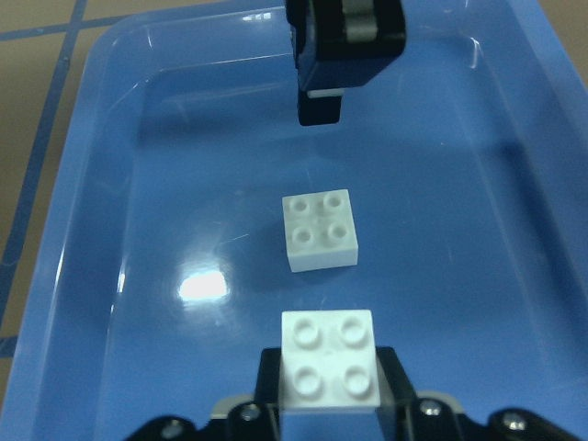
How far into the scene is the surface at (319, 245), counting from the camera in centimetres? Leave out the unit. 19.2
I'd like the distance from the camera to the surface at (19, 37). (in centimetres) Leave out the unit. 32.4
Give me the depth of the surface at (204, 53). (in centimetres) Leave out the unit. 27.7
How far does the surface at (60, 380) lie from the point of view of this shot in centimetres? Leave out the unit. 17.4
At what distance from the camera does the surface at (283, 295) appear in centimetres? Leave out the unit. 20.2
What's the range from the camera to the surface at (168, 50) in centimetres? Leave out the unit. 27.4
Along the viewing direction, how far away is the surface at (114, 40) in centimetres? Leave out the unit. 25.9
